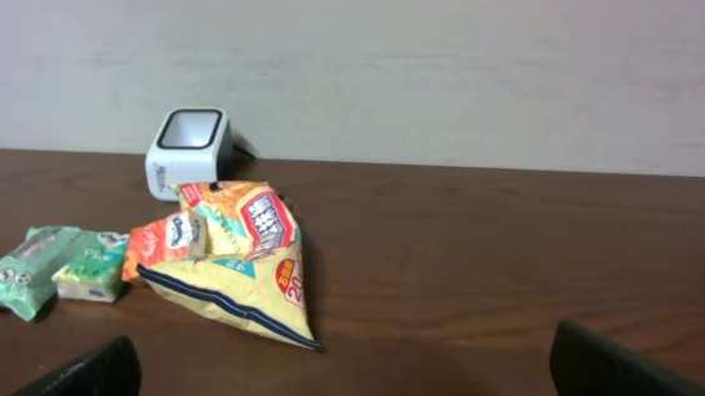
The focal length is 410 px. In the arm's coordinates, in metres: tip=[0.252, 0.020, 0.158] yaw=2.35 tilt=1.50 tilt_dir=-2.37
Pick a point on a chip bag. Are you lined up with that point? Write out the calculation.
Chip bag: pixel (238, 287)
Spot straight below the gripper: below the image
Gap right in the image ≈ -0.068 m
Gap up in the image ≈ 0.154 m
Image right, in the arm's axes = (cos(yaw), sin(yaw)) = (cos(2.35), sin(2.35)) = (-0.703, 0.711)
Image up, in the arm's axes = (-sin(yaw), cos(yaw)) = (-0.711, -0.703)
Move = gap right × image right + gap up × image up = -0.068 × (-0.703, 0.711) + 0.154 × (-0.711, -0.703) = (-0.062, -0.157) m
New position = tip + move = (0.252, 0.020) + (-0.062, -0.157) = (0.190, -0.137) m
Length of the move = √((-0.062)² + (-0.157)²) = 0.169 m
Lined up (within 0.02 m)? 0.169 ≥ 0.02, so no
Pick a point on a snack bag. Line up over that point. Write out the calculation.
Snack bag: pixel (172, 239)
Spot straight below the gripper: below the image
Gap right in the image ≈ -0.142 m
Gap up in the image ≈ 0.229 m
Image right, in the arm's axes = (cos(yaw), sin(yaw)) = (cos(2.35), sin(2.35)) = (-0.703, 0.711)
Image up, in the arm's axes = (-sin(yaw), cos(yaw)) = (-0.711, -0.703)
Move = gap right × image right + gap up × image up = -0.142 × (-0.703, 0.711) + 0.229 × (-0.711, -0.703) = (-0.063, -0.262) m
New position = tip + move = (0.252, 0.020) + (-0.063, -0.262) = (0.189, -0.242) m
Length of the move = √((-0.063)² + (-0.262)²) = 0.269 m
Lined up before the move (within 0.02 m)? 0.269 ≥ 0.02, so no
